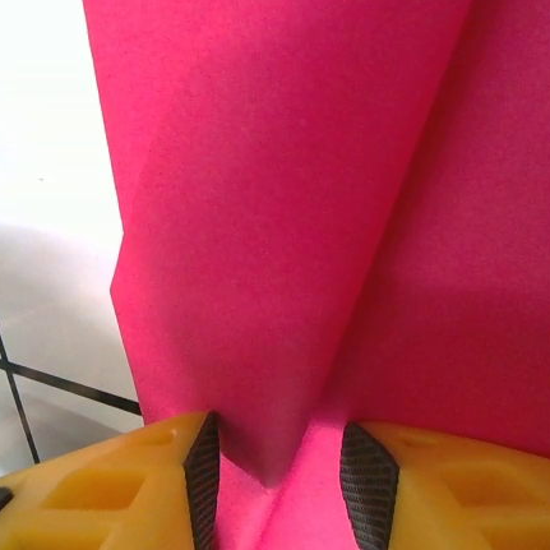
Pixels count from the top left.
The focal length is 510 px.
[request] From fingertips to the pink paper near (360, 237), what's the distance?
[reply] I'd put it at 4.2 cm.
